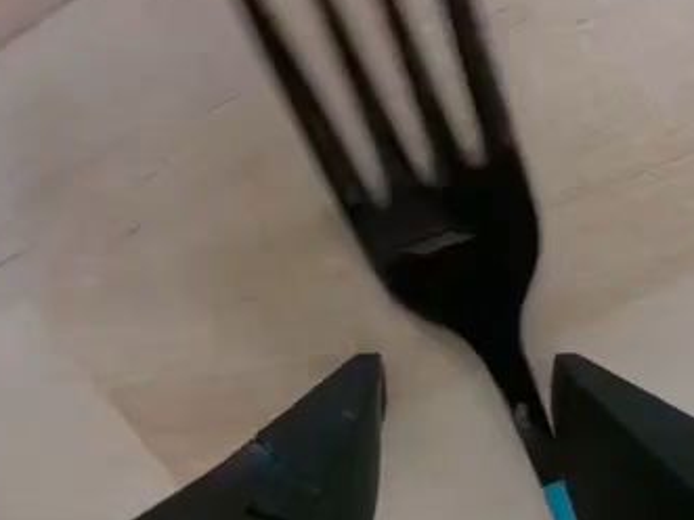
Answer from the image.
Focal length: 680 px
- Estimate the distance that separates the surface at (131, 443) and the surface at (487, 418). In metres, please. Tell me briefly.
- Close to 0.053 meters.
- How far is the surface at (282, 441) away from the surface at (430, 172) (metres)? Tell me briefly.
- Around 0.038 meters, point to point.
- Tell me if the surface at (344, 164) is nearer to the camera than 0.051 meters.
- no
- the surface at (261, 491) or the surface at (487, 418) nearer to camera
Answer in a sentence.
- I'd say the surface at (261, 491).
